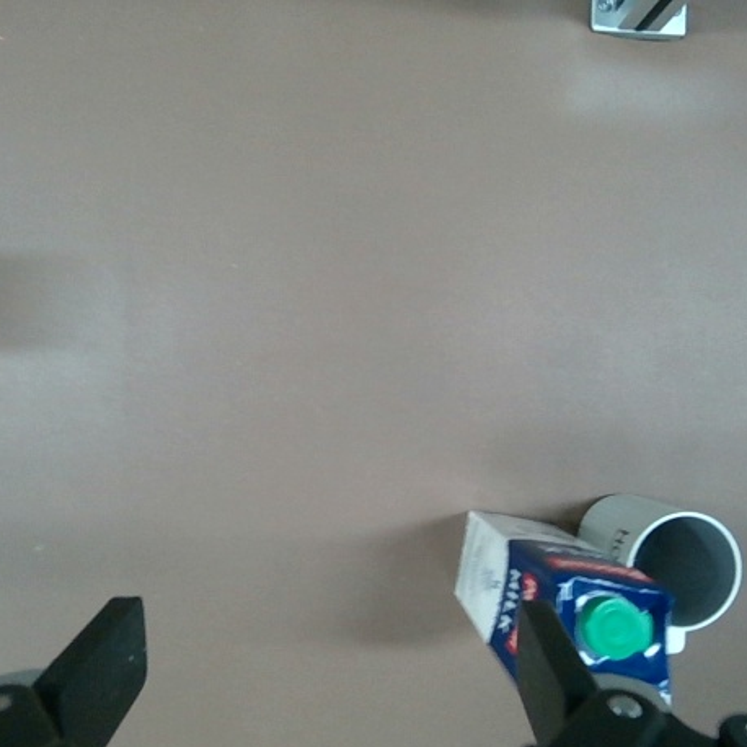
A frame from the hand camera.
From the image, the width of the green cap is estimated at 1.4 inches.
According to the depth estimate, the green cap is 12.6 inches from the camera.
